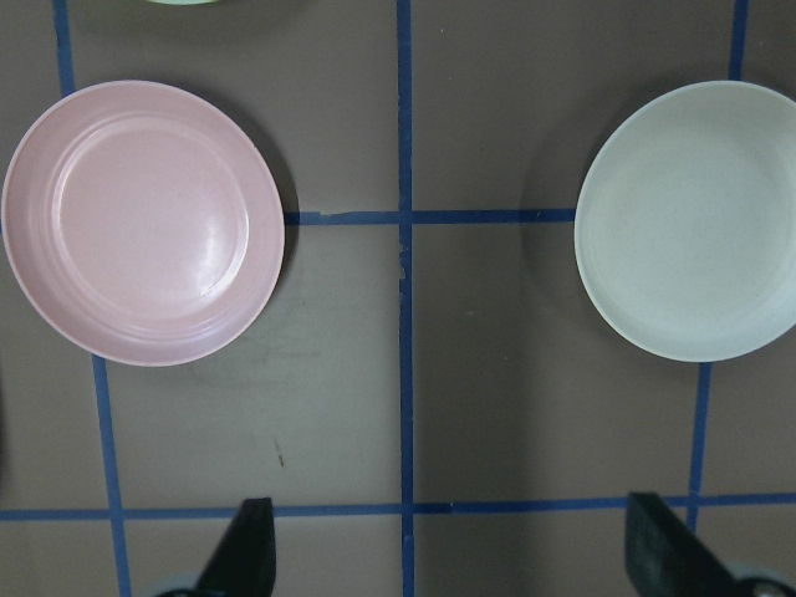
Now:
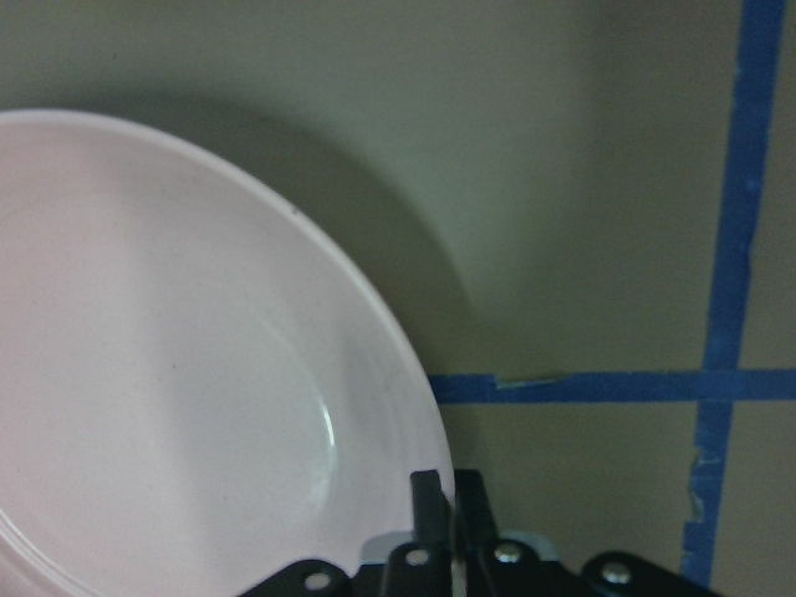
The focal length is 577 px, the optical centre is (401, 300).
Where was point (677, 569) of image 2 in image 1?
[397, 302]
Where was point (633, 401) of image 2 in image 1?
[374, 224]
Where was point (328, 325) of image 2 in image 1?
[251, 182]
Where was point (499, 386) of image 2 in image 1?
[321, 217]
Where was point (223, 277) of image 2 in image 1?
[209, 164]
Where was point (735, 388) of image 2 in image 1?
[411, 218]
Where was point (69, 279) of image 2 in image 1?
[142, 163]
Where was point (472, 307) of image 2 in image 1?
[309, 183]
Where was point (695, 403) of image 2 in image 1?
[397, 225]
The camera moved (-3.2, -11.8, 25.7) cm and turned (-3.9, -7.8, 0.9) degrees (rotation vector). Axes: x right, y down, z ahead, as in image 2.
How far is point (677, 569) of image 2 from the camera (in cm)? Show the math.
Match in image 1: (397, 302)
Lens distortion: small
With the camera's turn undone = (397, 302) rotated by (3.9, 7.8, -0.9) degrees = (476, 262)
Disparity in y = 262 - 569 = -307 px
Pixels from centre = 262 - 300 = -38 px
Depth = (focal length * move down - pixels from centre * move ahead) / disparity = (577 * (-11.8) - (-38) * 25.7) / (-307) = (-6808.6 - (-976.6)) / (-307) = -5832 / (-307) = 19.0 cm
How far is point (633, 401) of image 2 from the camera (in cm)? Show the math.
Match in image 1: (374, 224)
Lens distortion: small
With the camera's turn undone = (374, 224) rotated by (3.9, 7.8, -0.9) degrees = (451, 183)
Disparity in y = 183 - 401 = -218 px
Pixels from centre = 183 - 300 = -117 px
Depth = (focal length * move down - pixels from centre * move ahead) / disparity = (577 * (-11.8) - (-117) * 25.7) / (-218) = (-6808.6 - (-3006.9)) / (-218) = -3801.7 / (-218) = 17.4 cm
